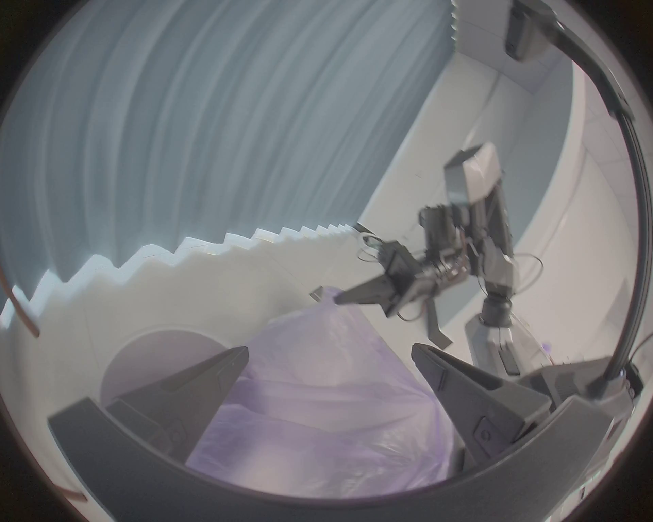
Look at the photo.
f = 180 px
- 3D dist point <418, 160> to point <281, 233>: 1.70 metres
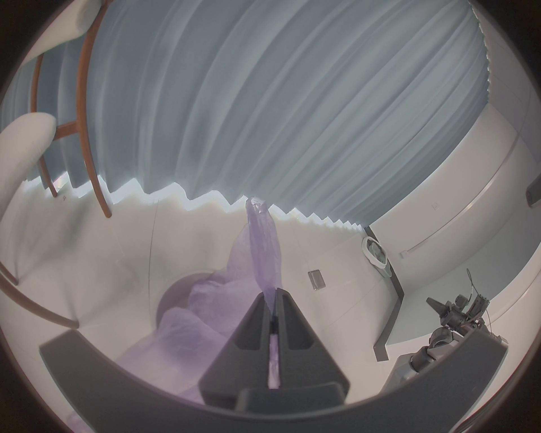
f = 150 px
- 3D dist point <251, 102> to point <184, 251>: 0.61 metres
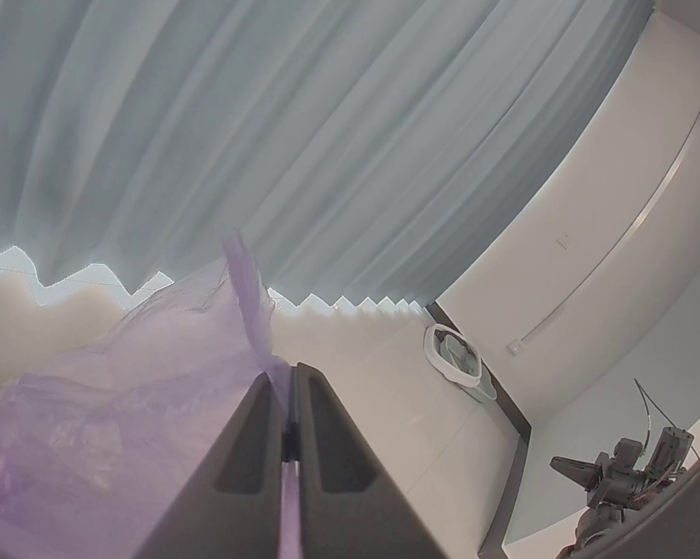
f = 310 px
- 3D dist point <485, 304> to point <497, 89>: 1.43 metres
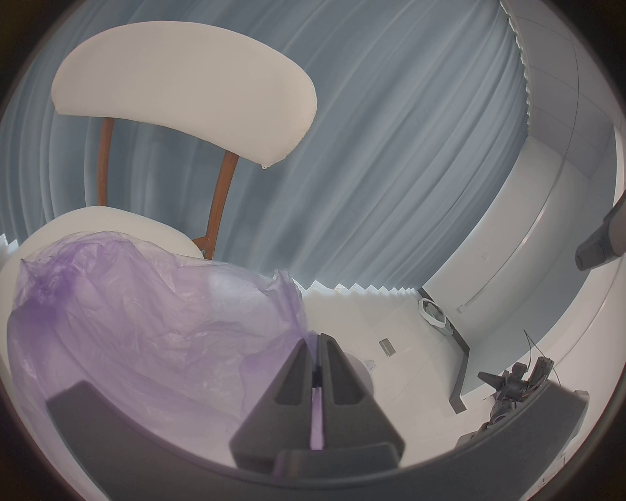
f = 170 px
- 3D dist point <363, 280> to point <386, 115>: 1.09 metres
